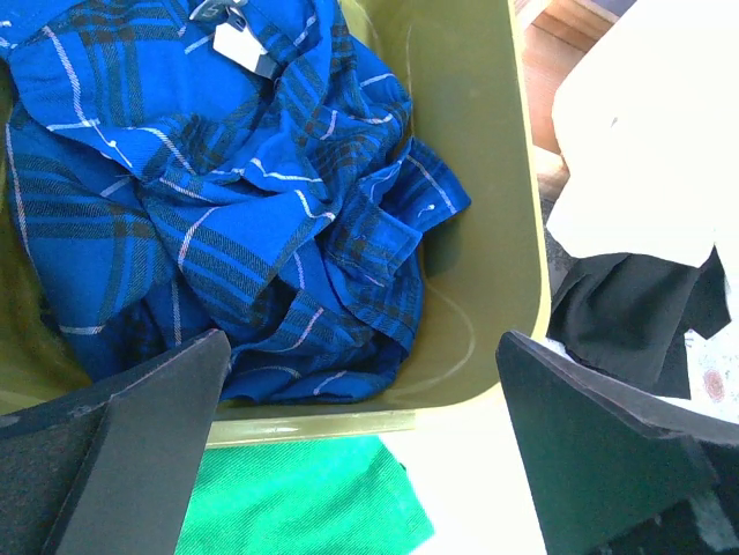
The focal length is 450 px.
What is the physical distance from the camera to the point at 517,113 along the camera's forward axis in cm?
24.9

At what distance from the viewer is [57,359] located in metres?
0.22

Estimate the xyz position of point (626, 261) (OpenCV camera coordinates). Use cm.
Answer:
(22.8, -1.9, 40.0)

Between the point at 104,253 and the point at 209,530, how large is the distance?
0.570 ft

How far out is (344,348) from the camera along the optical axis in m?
0.26

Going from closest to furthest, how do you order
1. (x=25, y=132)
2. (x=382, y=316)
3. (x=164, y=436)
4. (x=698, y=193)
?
(x=164, y=436)
(x=25, y=132)
(x=382, y=316)
(x=698, y=193)

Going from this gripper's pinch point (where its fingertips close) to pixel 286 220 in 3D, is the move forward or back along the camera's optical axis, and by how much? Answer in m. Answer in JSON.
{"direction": "forward", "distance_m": 0.069}

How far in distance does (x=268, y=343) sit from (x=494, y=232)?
140 mm

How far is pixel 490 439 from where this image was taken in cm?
38.7

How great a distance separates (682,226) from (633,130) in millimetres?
92

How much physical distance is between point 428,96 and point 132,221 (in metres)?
0.22

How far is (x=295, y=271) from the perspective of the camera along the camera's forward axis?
23.1 cm

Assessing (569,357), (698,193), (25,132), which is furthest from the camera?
(569,357)

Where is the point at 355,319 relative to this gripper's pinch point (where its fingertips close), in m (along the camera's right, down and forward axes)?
(-0.006, 0.003, 0.118)

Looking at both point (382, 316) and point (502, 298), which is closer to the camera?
point (502, 298)

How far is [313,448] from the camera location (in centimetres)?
29.9

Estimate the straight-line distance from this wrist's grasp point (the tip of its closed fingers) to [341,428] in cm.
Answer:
4.1

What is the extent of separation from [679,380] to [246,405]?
1.609 feet

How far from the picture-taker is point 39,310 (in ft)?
0.74

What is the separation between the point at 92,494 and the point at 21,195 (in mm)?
191

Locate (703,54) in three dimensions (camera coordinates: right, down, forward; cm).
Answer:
(25.9, -17.8, 34.6)

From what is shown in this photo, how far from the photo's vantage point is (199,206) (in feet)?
0.72

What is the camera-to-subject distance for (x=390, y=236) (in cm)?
23.2

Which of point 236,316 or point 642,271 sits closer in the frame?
point 236,316

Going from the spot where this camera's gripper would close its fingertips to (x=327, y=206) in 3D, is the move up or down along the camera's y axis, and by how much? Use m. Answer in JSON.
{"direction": "up", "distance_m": 0.060}

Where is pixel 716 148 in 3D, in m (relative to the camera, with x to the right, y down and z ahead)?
(0.273, -0.107, 0.351)

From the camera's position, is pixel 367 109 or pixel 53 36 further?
pixel 367 109
